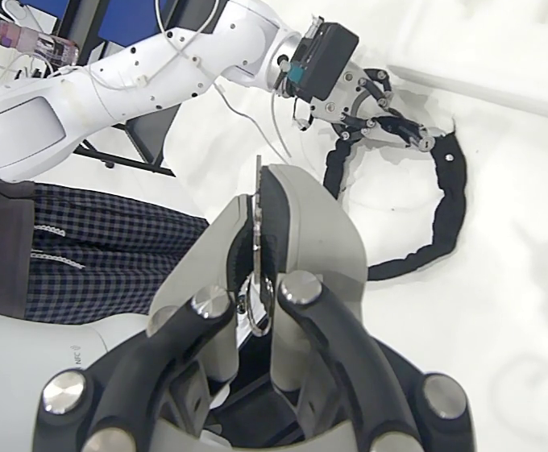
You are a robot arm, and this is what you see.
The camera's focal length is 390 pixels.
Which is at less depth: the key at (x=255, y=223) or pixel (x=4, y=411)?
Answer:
The key at (x=255, y=223).
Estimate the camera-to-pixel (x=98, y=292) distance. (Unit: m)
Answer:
0.891m.
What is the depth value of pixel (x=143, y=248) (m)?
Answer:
1.022m.
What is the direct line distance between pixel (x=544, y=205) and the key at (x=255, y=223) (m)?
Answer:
0.363m.
